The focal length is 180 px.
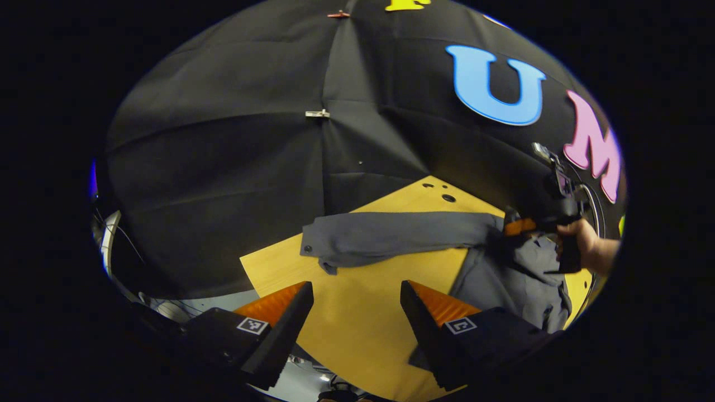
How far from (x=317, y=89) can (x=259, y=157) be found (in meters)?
0.367

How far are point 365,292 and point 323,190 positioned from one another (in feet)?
1.943

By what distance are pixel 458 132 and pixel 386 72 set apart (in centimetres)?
38.3

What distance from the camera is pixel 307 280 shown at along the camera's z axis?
0.852 feet

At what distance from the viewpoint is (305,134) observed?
0.622 metres

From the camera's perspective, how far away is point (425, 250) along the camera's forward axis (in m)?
0.339

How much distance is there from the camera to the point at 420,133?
612 millimetres

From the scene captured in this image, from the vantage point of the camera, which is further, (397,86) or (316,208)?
(316,208)

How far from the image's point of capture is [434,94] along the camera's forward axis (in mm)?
457

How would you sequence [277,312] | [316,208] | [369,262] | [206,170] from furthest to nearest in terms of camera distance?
1. [316,208]
2. [206,170]
3. [369,262]
4. [277,312]

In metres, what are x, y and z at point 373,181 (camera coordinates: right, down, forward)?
(0.075, -0.121, 0.793)

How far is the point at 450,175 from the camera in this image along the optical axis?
0.643m

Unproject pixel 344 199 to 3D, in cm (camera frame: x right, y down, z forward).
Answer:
(-5.7, -2.7, 81.3)

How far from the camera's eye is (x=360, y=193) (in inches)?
32.14

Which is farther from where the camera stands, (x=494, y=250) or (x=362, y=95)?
(x=362, y=95)

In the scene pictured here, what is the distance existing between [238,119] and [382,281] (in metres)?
0.668

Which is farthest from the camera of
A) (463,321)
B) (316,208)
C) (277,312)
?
(316,208)

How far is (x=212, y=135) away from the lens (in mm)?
406

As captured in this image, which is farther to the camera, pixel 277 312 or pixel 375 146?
pixel 375 146

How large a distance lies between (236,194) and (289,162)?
0.251 m

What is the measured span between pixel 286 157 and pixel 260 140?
0.128 meters

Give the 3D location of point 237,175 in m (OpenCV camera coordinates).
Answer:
(-0.432, -0.122, 0.535)

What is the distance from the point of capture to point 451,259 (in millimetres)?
323
